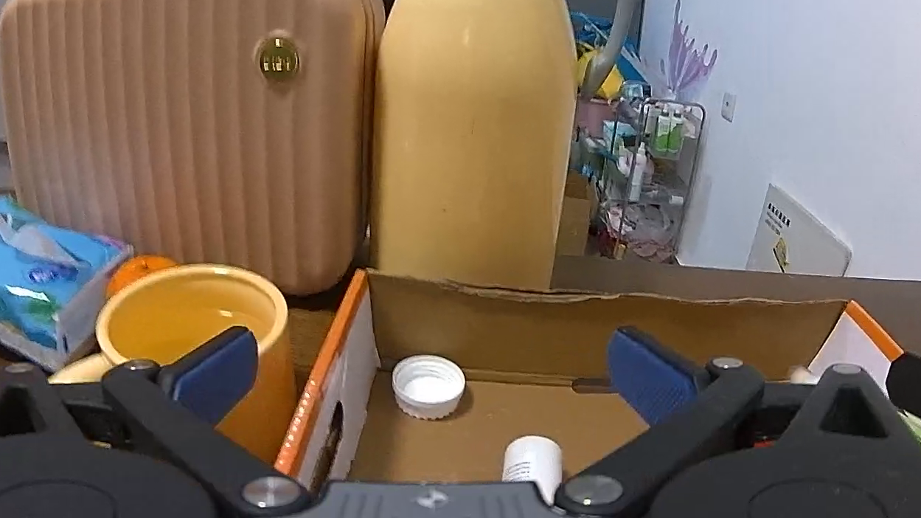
Prompt: the spot where the yellow jug located at <474, 116> is: what camera-relative move (left/right, up/down, forward/back) gets the white cap located at <428, 385> there? I need it in mm.
Response: Right: 27 mm, then up: 155 mm, then forward: 32 mm

Prompt: Can you tell me if the white cap located at <428, 385> is too wide for a gripper that opens to 21 mm?
Response: Yes

Prompt: With the cardboard box located at <584, 316> as the fixed target, is the yellow jug moved down or up in the image?
Response: Down

Prompt: Taking the cardboard box located at <584, 316> as the fixed target, in which direction, right or left, must the white cap located at <428, 385> travel within the frame?
Response: Right

